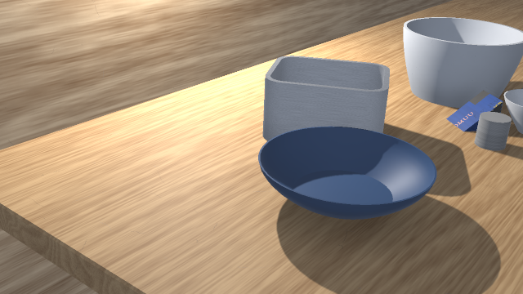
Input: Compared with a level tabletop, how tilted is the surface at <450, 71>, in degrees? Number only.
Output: 76
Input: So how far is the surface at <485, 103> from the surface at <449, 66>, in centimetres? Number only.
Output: 7
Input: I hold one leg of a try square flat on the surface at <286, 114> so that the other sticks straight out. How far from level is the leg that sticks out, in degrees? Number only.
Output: 0
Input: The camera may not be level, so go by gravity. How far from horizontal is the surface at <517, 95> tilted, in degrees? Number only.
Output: 65
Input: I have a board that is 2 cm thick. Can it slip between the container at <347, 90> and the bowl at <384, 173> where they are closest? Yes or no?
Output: yes
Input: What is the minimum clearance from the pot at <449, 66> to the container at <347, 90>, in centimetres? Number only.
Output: 10
